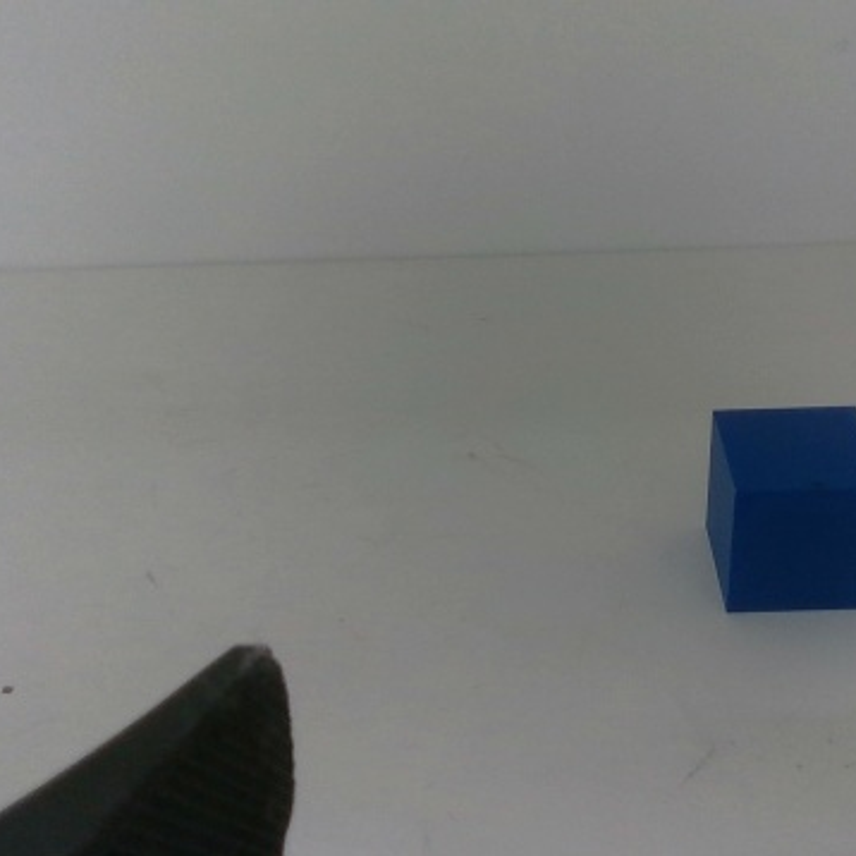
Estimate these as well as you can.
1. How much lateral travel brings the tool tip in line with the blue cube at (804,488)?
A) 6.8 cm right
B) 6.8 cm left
A) 6.8 cm right
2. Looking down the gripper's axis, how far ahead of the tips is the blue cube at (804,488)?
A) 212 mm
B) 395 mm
A) 212 mm
